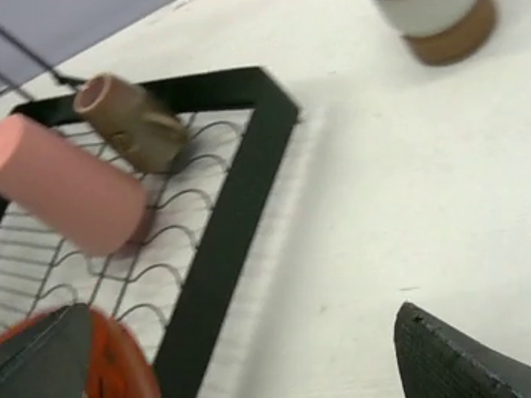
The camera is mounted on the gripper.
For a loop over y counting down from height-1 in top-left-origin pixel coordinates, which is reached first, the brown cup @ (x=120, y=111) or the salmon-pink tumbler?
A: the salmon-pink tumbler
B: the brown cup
A: the salmon-pink tumbler
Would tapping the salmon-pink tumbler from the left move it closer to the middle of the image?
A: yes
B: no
A: yes
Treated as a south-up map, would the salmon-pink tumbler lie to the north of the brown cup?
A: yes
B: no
A: yes
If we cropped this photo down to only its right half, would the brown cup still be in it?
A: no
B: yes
A: no
